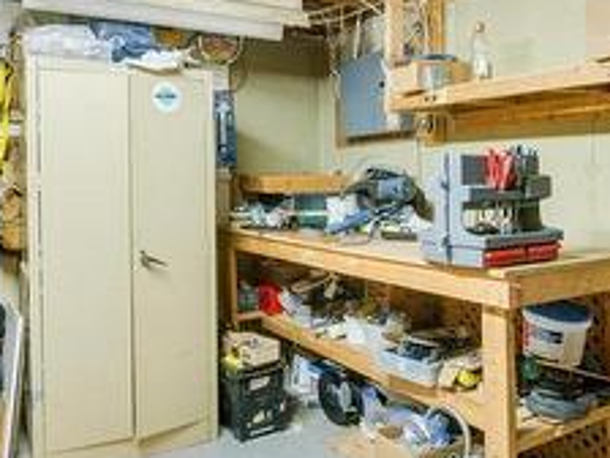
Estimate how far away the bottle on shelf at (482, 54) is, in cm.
298.2
